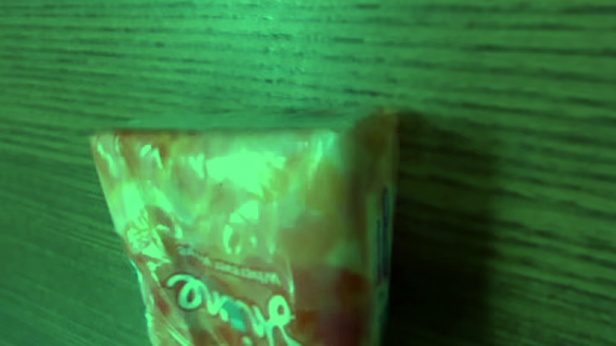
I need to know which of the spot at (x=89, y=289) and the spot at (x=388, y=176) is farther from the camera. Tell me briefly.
It's the spot at (x=89, y=289).
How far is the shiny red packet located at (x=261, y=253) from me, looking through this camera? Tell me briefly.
Estimated at 0.073m.
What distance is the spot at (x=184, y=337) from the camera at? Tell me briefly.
Looks like 0.087m.
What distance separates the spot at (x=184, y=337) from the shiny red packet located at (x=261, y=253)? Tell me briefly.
About 0.028m.
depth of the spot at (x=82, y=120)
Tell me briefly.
Depth: 0.132m.
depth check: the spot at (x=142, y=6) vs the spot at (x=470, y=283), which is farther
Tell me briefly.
The spot at (x=142, y=6), it's more distant.
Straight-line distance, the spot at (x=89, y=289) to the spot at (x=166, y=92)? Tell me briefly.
The distance is about 0.073m.
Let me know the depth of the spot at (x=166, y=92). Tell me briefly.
Depth: 0.115m.
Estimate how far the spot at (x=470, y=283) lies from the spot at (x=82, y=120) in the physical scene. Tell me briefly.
Approximately 0.108m.
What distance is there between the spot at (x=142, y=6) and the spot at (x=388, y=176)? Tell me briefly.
About 0.073m.
